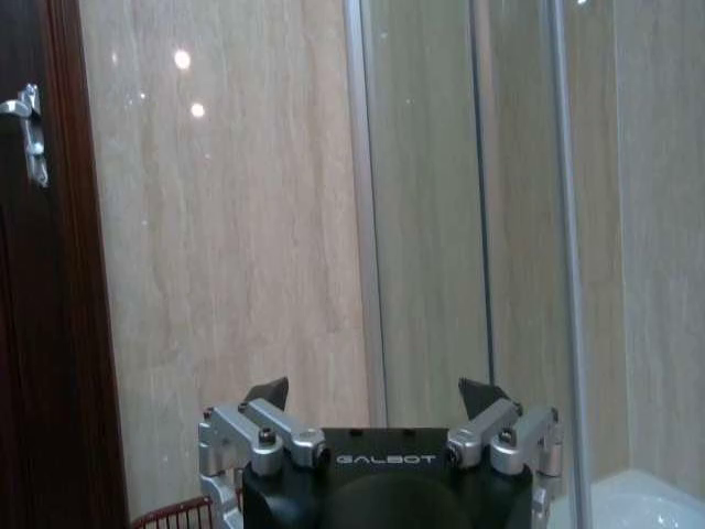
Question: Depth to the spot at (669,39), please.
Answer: Around 38.6 in.

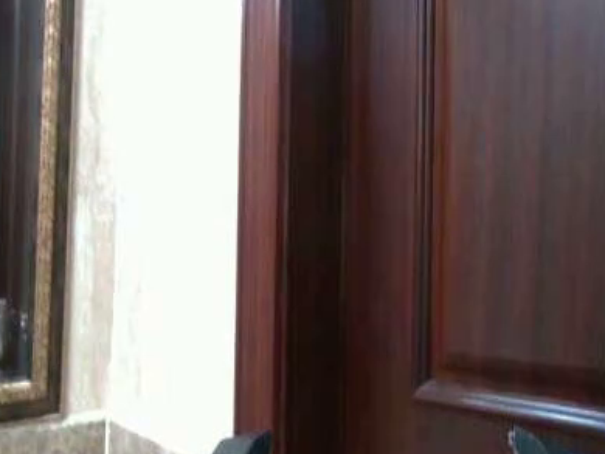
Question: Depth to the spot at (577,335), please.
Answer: Around 18.1 in.

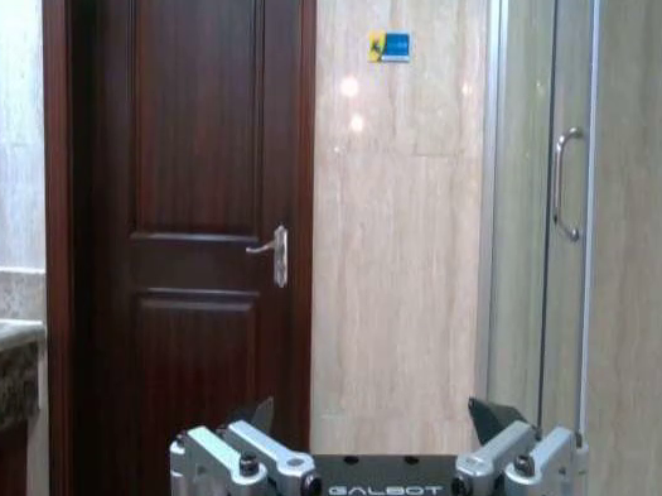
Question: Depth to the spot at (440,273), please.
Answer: Around 48.9 in.

